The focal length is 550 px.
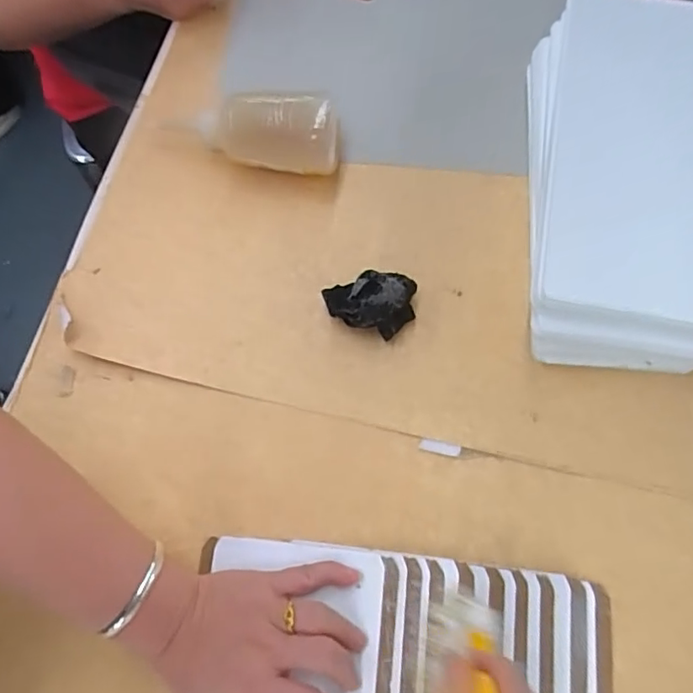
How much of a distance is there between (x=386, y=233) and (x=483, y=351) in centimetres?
12.9

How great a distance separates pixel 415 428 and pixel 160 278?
24.3 cm

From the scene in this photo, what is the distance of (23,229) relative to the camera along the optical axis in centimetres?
140.2

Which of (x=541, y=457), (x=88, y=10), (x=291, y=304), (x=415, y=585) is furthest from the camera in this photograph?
(x=88, y=10)

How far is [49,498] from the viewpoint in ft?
0.933

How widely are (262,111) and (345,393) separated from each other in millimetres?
238

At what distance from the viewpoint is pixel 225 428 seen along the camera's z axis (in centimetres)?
42.4

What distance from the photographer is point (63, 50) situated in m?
0.651

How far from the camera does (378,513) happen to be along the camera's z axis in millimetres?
402

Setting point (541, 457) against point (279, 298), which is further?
point (279, 298)

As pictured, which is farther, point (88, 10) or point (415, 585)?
point (88, 10)

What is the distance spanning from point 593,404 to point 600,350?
0.045 metres

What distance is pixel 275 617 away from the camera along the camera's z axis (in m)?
0.347

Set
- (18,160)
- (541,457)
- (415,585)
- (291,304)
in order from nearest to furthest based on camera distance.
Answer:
(415,585), (541,457), (291,304), (18,160)

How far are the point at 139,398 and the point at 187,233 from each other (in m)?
0.149

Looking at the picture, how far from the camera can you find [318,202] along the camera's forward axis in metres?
0.478

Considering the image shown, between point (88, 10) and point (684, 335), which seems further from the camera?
point (88, 10)

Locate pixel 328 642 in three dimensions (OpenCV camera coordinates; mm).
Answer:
(-11, 179, 333)

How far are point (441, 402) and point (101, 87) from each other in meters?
0.583

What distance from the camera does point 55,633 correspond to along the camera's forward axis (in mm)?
383

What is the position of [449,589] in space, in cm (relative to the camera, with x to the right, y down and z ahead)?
(6.9, 16.4, 37.0)

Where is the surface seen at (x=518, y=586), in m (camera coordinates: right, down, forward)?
(0.118, 0.164, 0.375)

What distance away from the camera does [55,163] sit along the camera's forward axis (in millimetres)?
1471
